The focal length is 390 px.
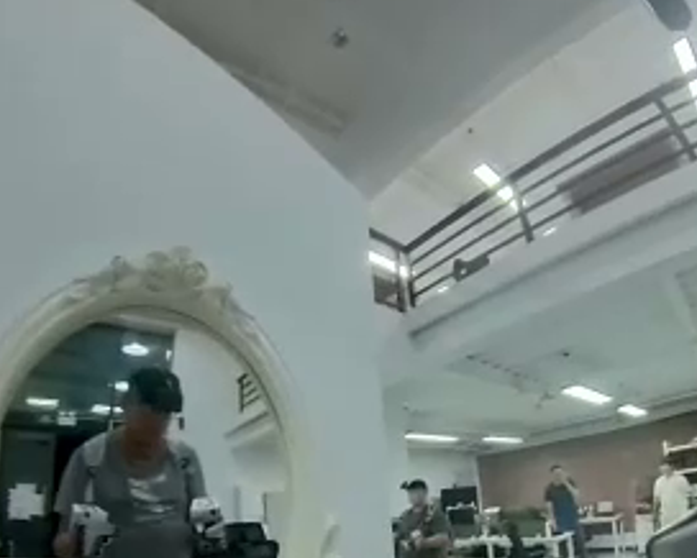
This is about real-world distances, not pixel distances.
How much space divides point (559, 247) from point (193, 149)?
7.071 feet

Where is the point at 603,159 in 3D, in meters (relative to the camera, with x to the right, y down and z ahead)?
(1.730, -0.947, 2.485)

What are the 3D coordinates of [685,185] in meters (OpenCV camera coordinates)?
(1.714, -0.626, 1.681)

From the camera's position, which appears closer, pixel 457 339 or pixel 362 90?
pixel 457 339

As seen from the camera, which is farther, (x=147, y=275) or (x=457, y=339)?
(x=457, y=339)

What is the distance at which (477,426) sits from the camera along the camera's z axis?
12.709ft

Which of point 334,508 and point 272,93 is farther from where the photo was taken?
point 272,93

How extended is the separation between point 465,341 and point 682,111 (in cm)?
226.8

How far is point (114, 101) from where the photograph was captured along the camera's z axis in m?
0.744

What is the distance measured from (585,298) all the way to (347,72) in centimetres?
344.2

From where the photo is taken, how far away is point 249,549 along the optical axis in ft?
1.636

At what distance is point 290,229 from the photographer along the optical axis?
0.881 metres

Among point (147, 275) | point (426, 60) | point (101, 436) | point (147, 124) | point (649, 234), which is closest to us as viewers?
point (101, 436)

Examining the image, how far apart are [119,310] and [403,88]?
4.378 metres

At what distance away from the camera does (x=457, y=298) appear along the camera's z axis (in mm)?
2900

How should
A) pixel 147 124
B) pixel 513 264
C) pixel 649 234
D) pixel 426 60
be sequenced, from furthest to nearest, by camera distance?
pixel 426 60
pixel 513 264
pixel 649 234
pixel 147 124

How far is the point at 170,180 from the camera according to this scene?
0.725 metres

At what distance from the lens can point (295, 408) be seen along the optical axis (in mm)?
640

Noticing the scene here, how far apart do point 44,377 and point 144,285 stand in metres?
0.196

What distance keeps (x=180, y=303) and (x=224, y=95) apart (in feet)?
2.008

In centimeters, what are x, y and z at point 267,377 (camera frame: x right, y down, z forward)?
(-13.9, 16.1, 64.2)

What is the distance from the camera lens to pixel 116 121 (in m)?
0.720

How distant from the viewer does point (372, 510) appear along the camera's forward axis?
65.1 cm
